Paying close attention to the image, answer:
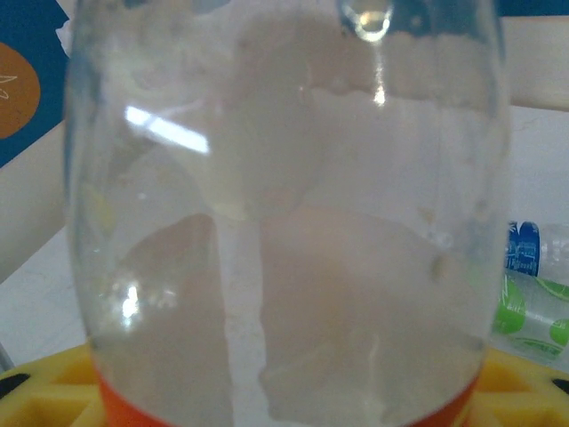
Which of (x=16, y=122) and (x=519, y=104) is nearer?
(x=519, y=104)

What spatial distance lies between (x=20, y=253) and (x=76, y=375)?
30.44 inches

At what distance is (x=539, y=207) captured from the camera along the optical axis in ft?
1.339

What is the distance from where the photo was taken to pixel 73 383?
0.205 feet

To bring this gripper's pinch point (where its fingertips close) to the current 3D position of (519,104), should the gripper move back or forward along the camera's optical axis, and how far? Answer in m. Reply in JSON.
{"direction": "forward", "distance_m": 0.430}

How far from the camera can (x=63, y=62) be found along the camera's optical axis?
2.083 feet

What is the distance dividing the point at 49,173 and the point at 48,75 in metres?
0.182

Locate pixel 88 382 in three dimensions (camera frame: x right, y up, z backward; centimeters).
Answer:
(-3.6, -3.1, -6.4)

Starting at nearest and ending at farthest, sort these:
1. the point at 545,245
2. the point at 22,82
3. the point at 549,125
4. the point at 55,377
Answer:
the point at 55,377, the point at 545,245, the point at 549,125, the point at 22,82

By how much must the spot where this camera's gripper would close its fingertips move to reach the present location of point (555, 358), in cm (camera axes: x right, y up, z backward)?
(22.1, -8.5, -18.9)

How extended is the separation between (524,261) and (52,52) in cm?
77.5

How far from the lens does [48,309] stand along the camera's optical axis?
53.7cm

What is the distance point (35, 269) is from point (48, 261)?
2.6 cm

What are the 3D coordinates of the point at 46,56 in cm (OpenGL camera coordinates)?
(-41.8, 27.8, -61.2)

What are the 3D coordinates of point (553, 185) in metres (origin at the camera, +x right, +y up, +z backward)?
(0.329, 0.034, -0.421)

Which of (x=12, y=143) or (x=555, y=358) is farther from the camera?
(x=12, y=143)

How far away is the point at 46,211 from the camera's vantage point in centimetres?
68.7

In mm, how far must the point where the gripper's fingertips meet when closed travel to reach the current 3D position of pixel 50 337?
547

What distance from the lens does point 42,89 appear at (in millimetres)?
621

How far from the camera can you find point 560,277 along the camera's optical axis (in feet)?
1.033

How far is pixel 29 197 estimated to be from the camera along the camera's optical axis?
0.658 m

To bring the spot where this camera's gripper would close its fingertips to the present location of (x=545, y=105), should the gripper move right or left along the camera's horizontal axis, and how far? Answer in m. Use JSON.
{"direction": "right", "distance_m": 0.381}

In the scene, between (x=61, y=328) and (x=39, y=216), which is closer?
(x=61, y=328)

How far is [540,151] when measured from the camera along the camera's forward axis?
1.497 feet

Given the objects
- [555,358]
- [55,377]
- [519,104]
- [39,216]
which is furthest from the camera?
[39,216]

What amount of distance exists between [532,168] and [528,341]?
0.823ft

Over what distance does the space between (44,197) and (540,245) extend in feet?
2.599
